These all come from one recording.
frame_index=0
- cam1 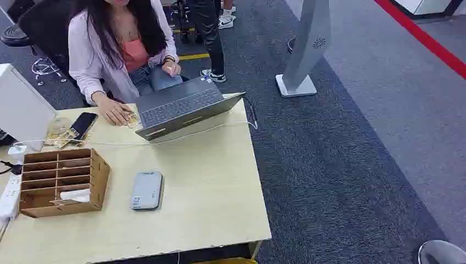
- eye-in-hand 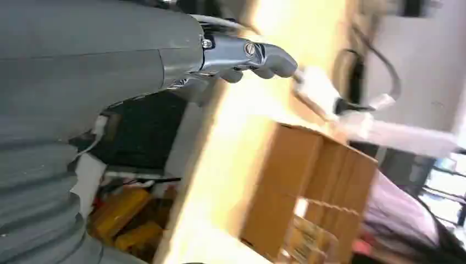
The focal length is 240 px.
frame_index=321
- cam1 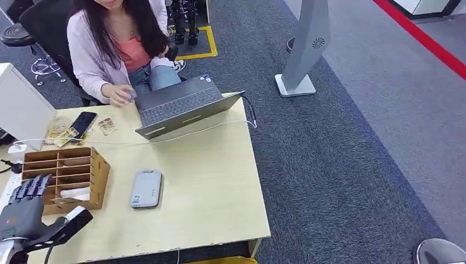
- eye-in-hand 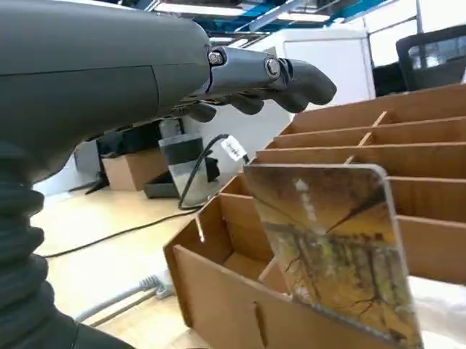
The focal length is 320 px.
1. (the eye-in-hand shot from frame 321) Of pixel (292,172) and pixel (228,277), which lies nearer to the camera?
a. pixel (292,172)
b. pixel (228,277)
a
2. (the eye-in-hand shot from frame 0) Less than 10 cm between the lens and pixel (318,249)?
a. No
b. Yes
a
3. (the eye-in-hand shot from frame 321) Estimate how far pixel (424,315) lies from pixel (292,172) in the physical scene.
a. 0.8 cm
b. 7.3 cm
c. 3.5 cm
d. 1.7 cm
b
